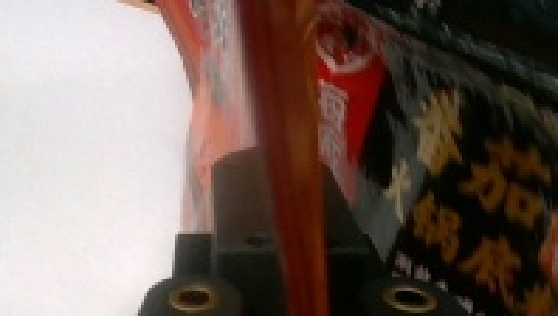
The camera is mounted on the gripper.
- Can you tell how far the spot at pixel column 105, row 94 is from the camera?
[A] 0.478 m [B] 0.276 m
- [A] 0.478 m
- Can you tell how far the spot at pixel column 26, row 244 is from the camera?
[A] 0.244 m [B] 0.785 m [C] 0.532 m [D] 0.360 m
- [D] 0.360 m
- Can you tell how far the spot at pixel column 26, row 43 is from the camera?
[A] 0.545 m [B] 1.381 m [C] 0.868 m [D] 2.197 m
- [A] 0.545 m
